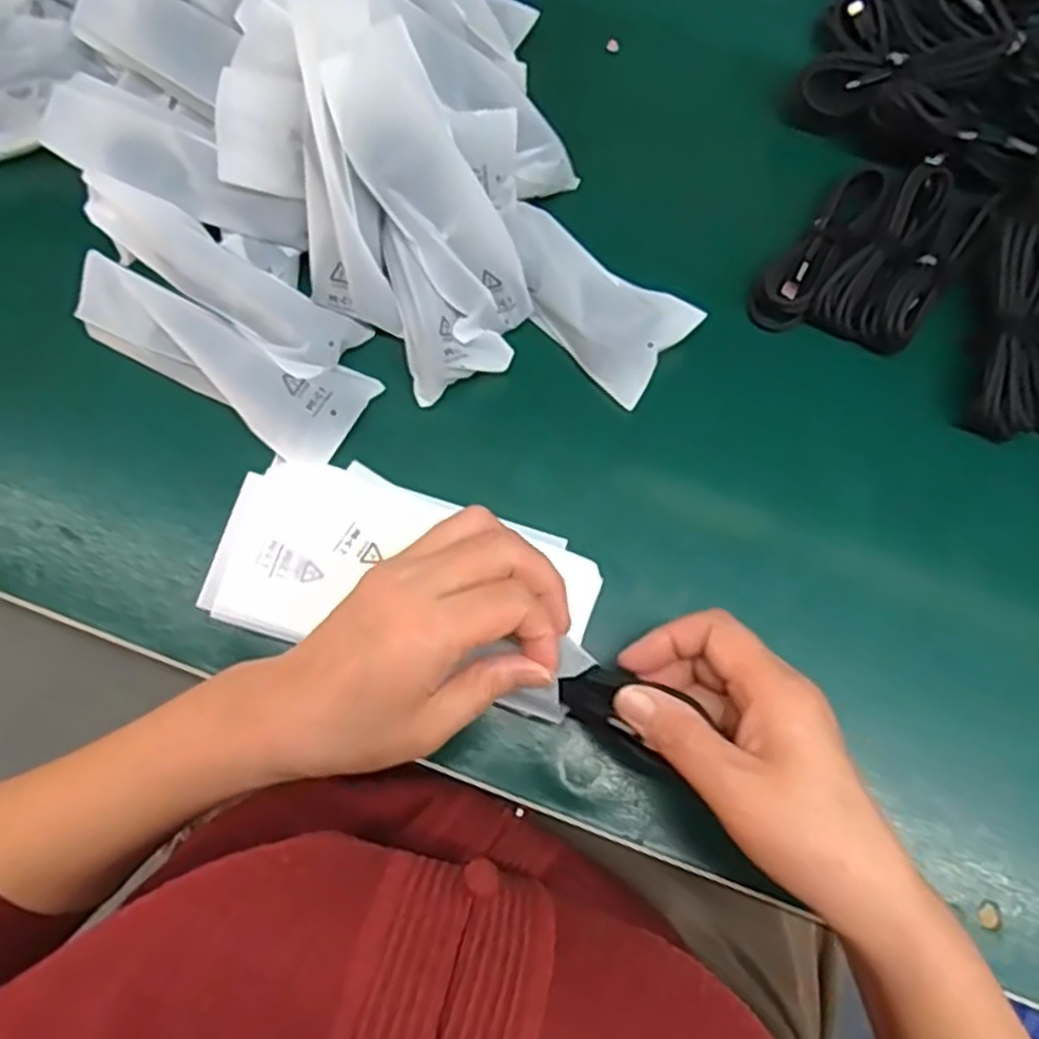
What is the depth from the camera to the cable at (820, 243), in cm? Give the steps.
Opposite edges: (881, 171), (757, 325)
Physical size across the line of sight: about 11.1 cm
Apparent size = sqrt((881 - 757)^2 + (325 - 171)^2) = 198 px
Focal length: about 770 px
Depth = focal length * physical size / apparent size = 770 * 11.1 / 198 = 43.2 cm
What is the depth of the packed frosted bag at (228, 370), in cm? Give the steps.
Opposite edges: (78, 303), (352, 429)
Physical size across the line of sight: about 15.4 cm
Apparent size = sqrt((352 - 78)^2 + (429 - 303)^2) = 302 px
Depth = focal length * physical size / apparent size = 770 * 15.4 / 302 = 39.3 cm
